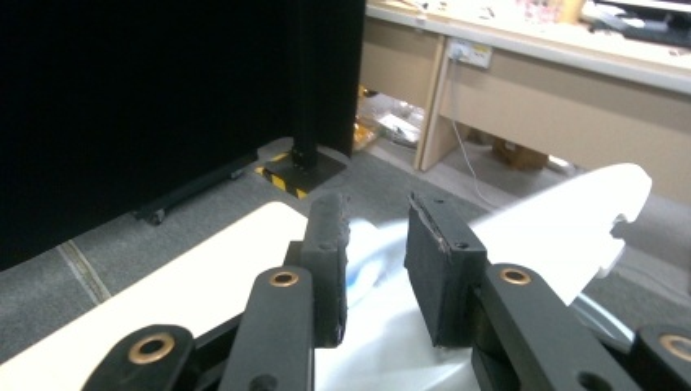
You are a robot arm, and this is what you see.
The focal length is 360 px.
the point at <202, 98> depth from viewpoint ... 1274 millimeters
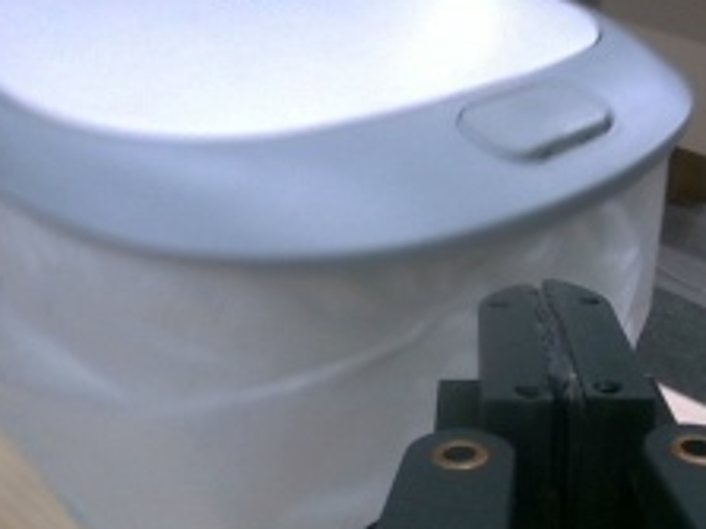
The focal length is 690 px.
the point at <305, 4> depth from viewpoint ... 202 millimeters
